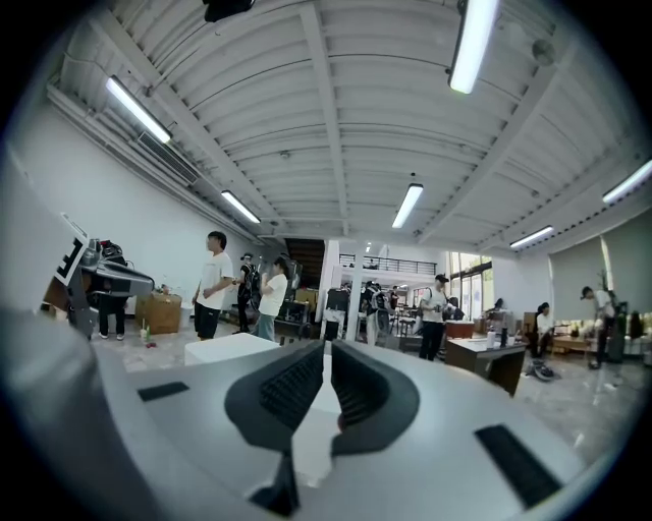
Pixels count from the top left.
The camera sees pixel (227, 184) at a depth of 236.2 centimeters.
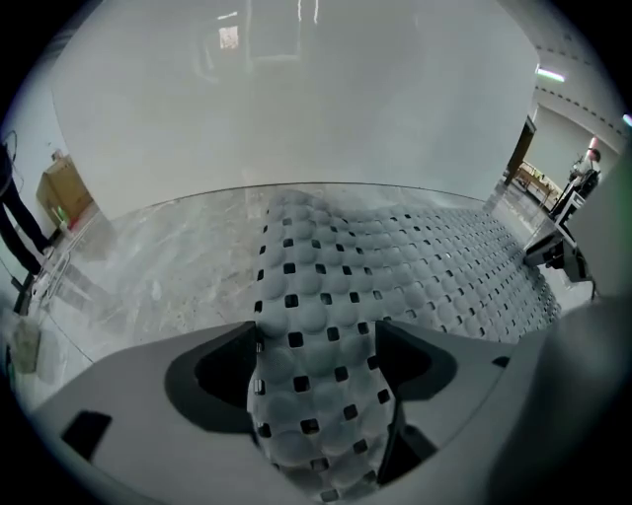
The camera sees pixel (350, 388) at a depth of 7.8 centimeters.
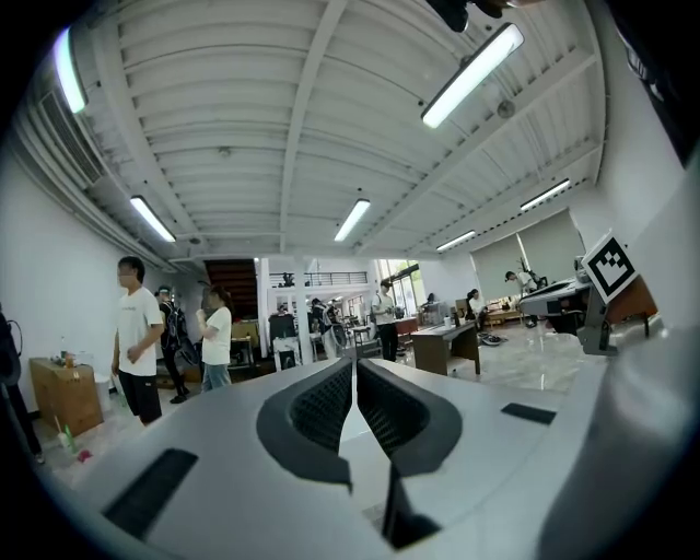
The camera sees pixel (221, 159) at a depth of 126.1 centimeters.
